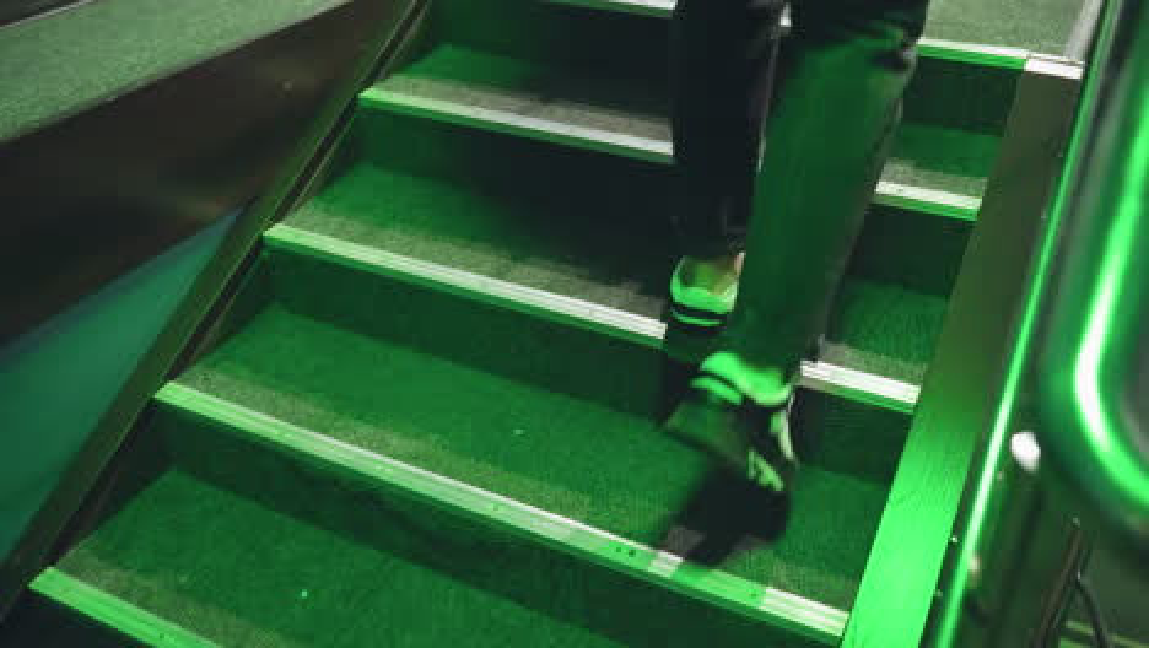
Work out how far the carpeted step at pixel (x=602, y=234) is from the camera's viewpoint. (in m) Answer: 2.311 m
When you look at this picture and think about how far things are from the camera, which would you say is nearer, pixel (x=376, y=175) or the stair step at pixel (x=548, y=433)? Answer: The stair step at pixel (x=548, y=433)
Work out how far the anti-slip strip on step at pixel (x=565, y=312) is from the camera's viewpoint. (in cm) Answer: 214.2 cm
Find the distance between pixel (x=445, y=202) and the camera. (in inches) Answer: 95.9 in
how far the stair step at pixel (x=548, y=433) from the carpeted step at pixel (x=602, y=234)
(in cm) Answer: 36.4 cm
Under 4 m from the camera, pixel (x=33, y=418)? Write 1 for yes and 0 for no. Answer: 1
